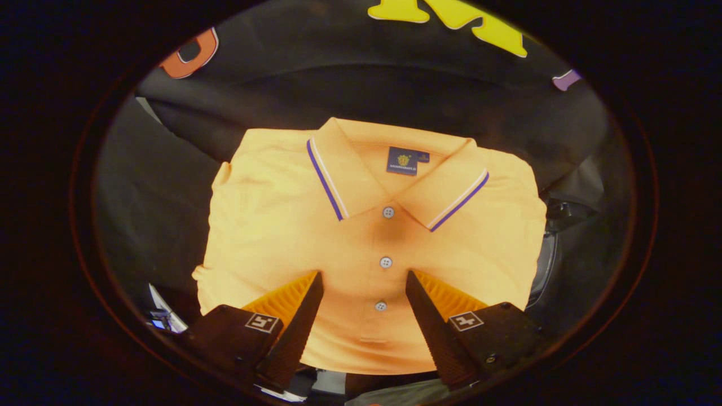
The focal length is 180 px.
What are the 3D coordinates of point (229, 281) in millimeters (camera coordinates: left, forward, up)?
(135, 125, -87)

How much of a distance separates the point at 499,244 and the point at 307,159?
202mm

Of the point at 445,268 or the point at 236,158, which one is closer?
the point at 445,268

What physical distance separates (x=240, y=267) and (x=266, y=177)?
0.103 metres

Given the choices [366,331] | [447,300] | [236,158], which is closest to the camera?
[447,300]

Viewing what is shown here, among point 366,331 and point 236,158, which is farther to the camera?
point 236,158

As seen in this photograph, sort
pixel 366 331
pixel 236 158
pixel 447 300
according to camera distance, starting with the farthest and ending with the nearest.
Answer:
pixel 236 158
pixel 366 331
pixel 447 300

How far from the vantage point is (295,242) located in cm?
13.8

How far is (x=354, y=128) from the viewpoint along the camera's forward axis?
16.0 centimetres

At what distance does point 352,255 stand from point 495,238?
5.11 inches

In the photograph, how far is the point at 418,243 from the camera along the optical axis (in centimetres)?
13.5

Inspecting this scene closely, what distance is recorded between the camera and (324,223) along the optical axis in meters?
0.142

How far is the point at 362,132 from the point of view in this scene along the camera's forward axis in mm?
159

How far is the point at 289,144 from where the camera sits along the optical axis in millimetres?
165

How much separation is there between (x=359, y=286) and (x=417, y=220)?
7.5cm

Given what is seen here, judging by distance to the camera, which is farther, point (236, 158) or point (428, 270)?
point (236, 158)

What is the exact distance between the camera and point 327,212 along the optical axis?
0.475ft

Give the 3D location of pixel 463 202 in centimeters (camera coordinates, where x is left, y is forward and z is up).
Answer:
(-8.2, 13.7, 0.3)

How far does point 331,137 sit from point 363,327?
19.5 cm

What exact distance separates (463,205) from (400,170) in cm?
6.6

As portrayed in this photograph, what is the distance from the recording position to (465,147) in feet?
0.466

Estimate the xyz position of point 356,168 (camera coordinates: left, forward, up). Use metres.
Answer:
(0.008, 0.150, 0.036)

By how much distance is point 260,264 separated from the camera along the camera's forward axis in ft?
0.435
